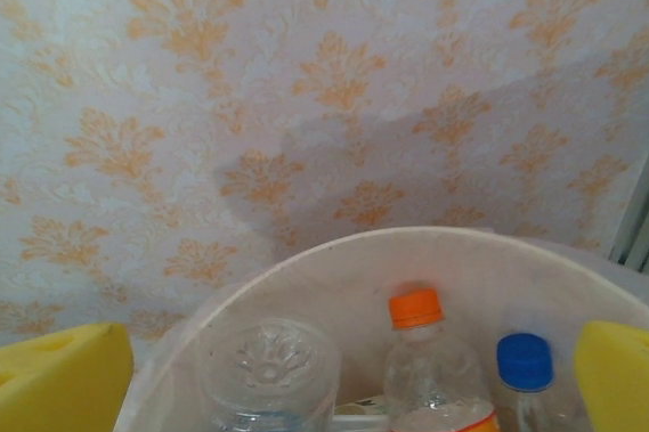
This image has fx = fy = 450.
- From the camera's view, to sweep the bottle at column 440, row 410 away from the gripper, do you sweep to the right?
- Yes
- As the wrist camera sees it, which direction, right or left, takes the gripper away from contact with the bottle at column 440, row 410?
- Left
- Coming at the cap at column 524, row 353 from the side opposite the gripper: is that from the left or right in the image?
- Right
